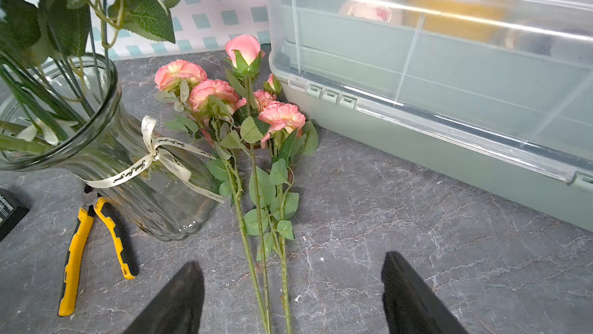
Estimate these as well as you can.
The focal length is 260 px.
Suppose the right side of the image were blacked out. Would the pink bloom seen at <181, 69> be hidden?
No
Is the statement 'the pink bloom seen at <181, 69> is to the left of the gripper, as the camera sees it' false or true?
True
